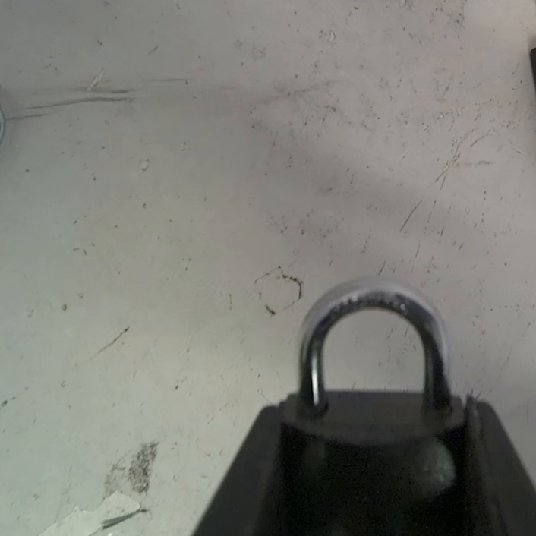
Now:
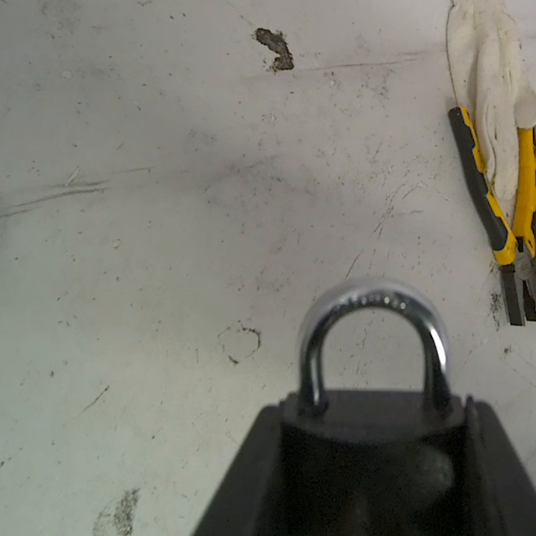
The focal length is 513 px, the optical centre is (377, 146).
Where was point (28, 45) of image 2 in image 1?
out of view
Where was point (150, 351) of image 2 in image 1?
[178, 291]
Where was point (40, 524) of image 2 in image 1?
[46, 472]
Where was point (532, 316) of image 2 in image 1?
out of view
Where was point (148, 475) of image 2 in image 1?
[169, 429]
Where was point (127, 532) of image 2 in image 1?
[142, 488]
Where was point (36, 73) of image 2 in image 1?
out of view
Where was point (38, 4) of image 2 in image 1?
out of view
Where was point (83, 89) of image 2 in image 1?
out of view
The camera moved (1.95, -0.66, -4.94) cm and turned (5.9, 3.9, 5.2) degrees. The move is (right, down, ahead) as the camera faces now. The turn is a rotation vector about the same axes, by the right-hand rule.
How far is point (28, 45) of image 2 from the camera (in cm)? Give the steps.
In image 1: out of view, so can't triangulate
Depth ≈ 25.3 cm
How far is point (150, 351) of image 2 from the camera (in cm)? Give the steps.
In image 1: (178, 291)
Lens distortion: small, but non-square pixels can throw off triangulation
Depth ≈ 25.9 cm
